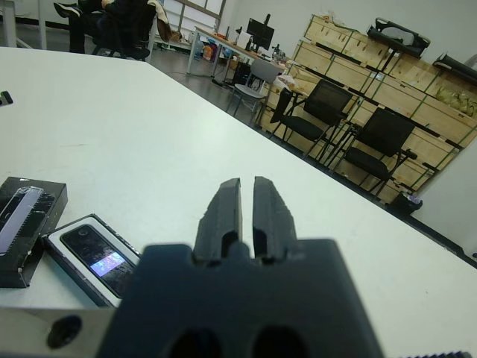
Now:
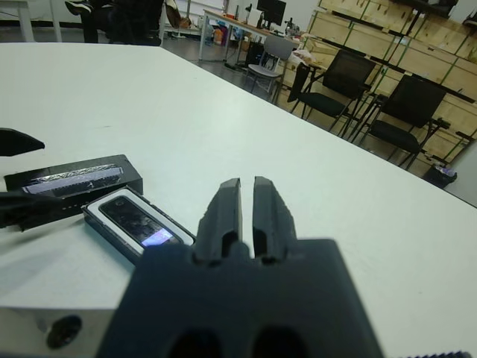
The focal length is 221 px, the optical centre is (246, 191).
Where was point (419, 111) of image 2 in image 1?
[390, 141]
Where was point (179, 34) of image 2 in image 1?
[169, 46]
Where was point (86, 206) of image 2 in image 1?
[47, 236]
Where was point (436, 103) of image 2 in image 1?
[405, 135]
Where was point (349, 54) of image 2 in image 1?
[330, 83]
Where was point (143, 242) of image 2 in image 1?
[102, 277]
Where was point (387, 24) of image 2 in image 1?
[364, 60]
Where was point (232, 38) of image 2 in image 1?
[221, 56]
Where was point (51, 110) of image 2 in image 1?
[22, 123]
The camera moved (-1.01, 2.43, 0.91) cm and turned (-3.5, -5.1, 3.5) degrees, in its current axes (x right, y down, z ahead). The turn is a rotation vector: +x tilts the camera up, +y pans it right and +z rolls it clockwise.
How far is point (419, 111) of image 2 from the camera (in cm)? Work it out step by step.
Same point in image 1: (390, 141)
Lens distortion: small
Corrected for the turn = (390, 141) rotated by (3.5, 5.1, -3.5) degrees = (419, 113)
Shift in y = 113 - 111 = 2 px, too small to triangulate
Depth by eye ≈ 213.5 cm
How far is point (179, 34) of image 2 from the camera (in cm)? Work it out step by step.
Same point in image 1: (169, 46)
Lens distortion: small
Corrected for the turn = (169, 46) rotated by (3.5, 5.1, -3.5) degrees = (179, 35)
Shift in y = 35 - 34 = 1 px, too small to triangulate
Depth by eye ≈ 484.9 cm
